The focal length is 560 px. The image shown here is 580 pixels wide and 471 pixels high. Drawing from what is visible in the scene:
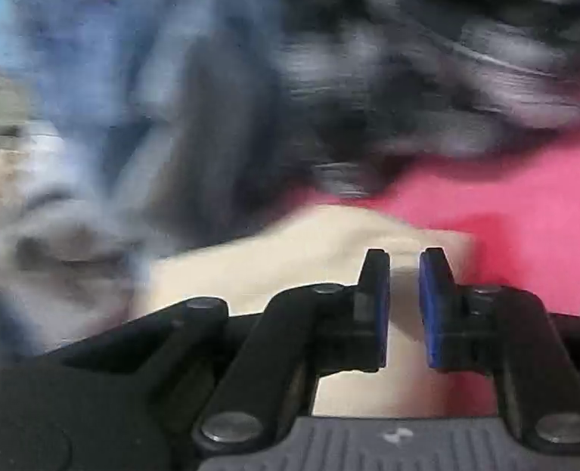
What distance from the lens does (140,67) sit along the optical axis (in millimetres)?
270

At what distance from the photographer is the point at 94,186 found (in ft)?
1.086

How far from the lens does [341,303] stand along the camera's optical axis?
101 mm

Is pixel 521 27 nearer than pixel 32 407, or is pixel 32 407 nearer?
pixel 32 407

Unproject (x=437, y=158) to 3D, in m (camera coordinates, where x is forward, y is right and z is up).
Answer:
(0.216, 0.058, 0.030)

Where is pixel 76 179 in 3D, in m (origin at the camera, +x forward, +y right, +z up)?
(0.387, -0.155, 0.035)

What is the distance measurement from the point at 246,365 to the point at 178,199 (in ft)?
0.778

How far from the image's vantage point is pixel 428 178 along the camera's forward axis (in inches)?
8.61

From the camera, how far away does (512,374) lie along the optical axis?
69mm

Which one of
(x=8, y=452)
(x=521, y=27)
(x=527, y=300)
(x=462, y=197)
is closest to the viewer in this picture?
(x=8, y=452)

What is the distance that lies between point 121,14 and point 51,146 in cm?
19.5

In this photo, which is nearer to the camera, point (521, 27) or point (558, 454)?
point (558, 454)

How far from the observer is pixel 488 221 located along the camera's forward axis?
187 mm

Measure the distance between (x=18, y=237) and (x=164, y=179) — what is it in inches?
6.12

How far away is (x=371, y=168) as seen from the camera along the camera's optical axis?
228 mm

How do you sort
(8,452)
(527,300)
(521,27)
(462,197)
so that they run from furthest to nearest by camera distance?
(462,197)
(521,27)
(527,300)
(8,452)

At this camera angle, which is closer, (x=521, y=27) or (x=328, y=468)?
(x=328, y=468)

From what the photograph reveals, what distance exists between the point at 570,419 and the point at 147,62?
0.258 meters

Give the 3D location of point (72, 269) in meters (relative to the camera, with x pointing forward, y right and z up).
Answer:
(0.412, -0.167, -0.031)

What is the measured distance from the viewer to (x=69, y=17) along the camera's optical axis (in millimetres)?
323

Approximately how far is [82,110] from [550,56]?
288mm

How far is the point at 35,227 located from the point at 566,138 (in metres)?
0.342

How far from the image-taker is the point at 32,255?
15.20 inches
